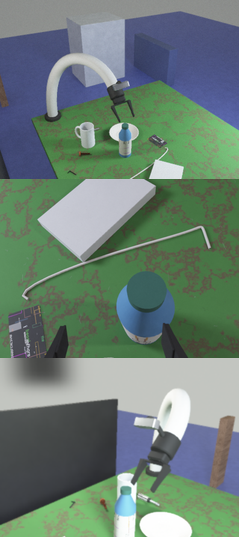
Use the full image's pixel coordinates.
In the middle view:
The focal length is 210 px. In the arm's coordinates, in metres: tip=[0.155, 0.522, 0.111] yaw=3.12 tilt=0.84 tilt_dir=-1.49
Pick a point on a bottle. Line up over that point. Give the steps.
Bottle: pixel (145, 300)
Where the gripper would land, going straight down: (127, 347)
Offset right in the image ~ 0.024 m
Offset up in the image ~ 0.023 m
Image right, in the arm's axes = (cos(yaw), sin(yaw)) = (cos(3.12), sin(3.12)) = (-1.000, 0.022)
Image up, in the arm's axes = (-sin(yaw), cos(yaw)) = (-0.022, -1.000)
Move = offset right * image right + offset up * image up = 0.024 * (-1.000, 0.022) + 0.023 * (-0.022, -1.000) = (-0.025, -0.022) m
New position = tip + move = (0.155, 0.522) + (-0.025, -0.022) = (0.130, 0.500) m
Length of the move = sqrt((-0.025)**2 + (-0.022)**2) = 0.033 m
Lined up before moving (within 0.02 m)? 0.033 >= 0.02, so no
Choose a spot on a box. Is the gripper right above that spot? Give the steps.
Box: pixel (95, 212)
Where the gripper would land, going straight down: (127, 347)
Offset right in the image ~ -0.046 m
Offset up in the image ~ 0.228 m
Image right, in the arm's axes = (cos(yaw), sin(yaw)) = (cos(3.12), sin(3.12)) = (-1.000, 0.022)
Image up, in the arm's axes = (-sin(yaw), cos(yaw)) = (-0.022, -1.000)
Move = offset right * image right + offset up * image up = -0.046 * (-1.000, 0.022) + 0.228 * (-0.022, -1.000) = (0.041, -0.229) m
New position = tip + move = (0.155, 0.522) + (0.041, -0.229) = (0.196, 0.293) m
Length of the move = sqrt(0.041**2 + (-0.229)**2) = 0.233 m
Lined up (within 0.02 m)? 0.233 >= 0.02, so no
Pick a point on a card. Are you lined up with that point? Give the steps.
Card: pixel (27, 333)
Where the gripper would land, going straight down: (127, 347)
Offset right in the image ~ -0.155 m
Offset up in the image ~ 0.024 m
Image right, in the arm's axes = (cos(yaw), sin(yaw)) = (cos(3.12), sin(3.12)) = (-1.000, 0.022)
Image up, in the arm's axes = (-sin(yaw), cos(yaw)) = (-0.022, -1.000)
Move = offset right * image right + offset up * image up = -0.155 * (-1.000, 0.022) + 0.024 * (-0.022, -1.000) = (0.154, -0.027) m
New position = tip + move = (0.155, 0.522) + (0.154, -0.027) = (0.309, 0.495) m
Length of the move = sqrt(0.154**2 + (-0.027)**2) = 0.156 m
Lined up (within 0.02 m)? 0.156 >= 0.02, so no
